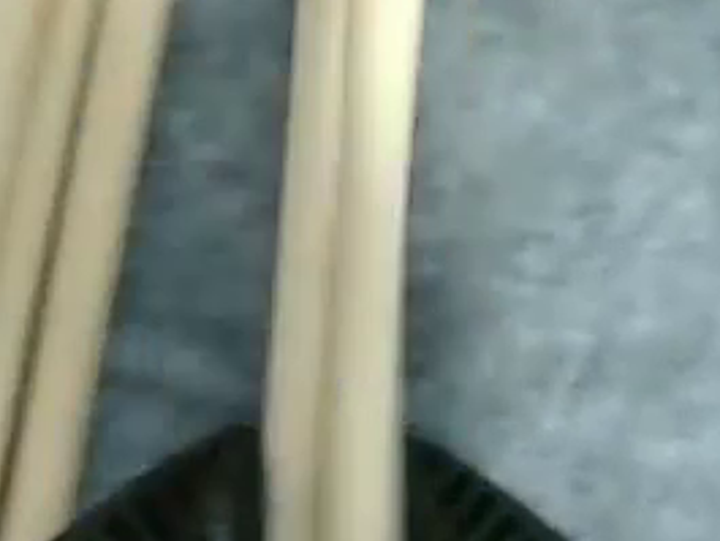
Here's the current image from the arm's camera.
Along the camera's viewing axis, the point at (x=417, y=232) is 10.1 cm out.
Along the camera's viewing axis, the point at (x=626, y=232) is 10.2 cm out.
Along the camera's viewing axis, the point at (x=688, y=118) is 10.0 cm out.
Along the camera's viewing axis, the point at (x=218, y=167) is 10.0 cm out.
